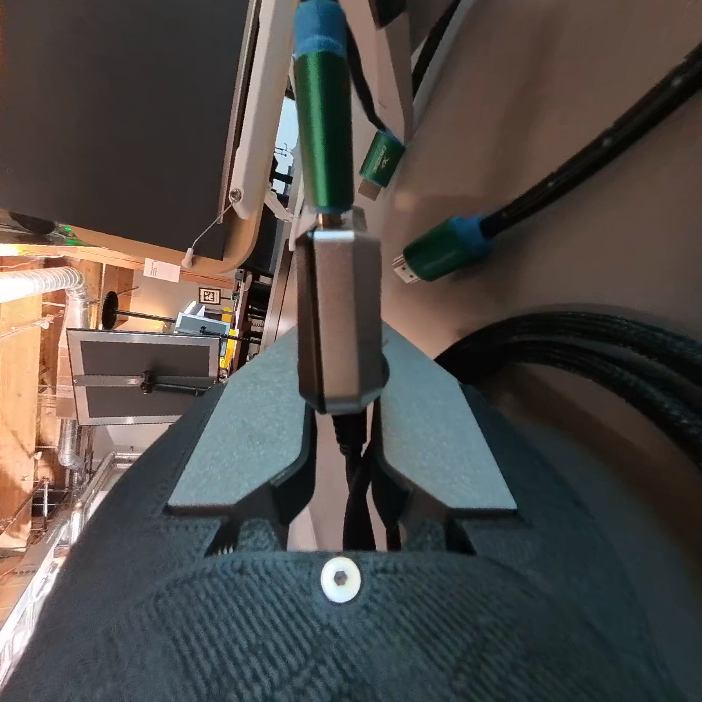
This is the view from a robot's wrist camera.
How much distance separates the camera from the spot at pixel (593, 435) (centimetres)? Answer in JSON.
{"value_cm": 8.2}
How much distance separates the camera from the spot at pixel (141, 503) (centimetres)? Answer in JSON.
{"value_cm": 6.3}
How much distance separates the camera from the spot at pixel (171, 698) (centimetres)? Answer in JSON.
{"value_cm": 3.9}
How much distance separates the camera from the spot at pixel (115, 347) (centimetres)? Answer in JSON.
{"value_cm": 73.0}
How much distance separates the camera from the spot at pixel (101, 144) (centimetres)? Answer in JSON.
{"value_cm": 34.9}
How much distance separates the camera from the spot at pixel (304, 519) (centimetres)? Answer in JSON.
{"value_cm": 26.7}
